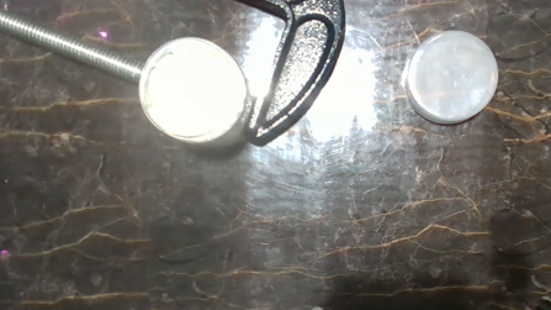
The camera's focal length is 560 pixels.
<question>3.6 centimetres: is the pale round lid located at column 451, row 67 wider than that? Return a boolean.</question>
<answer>true</answer>
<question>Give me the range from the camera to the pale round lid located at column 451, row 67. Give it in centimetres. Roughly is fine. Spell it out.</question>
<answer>forty centimetres</answer>
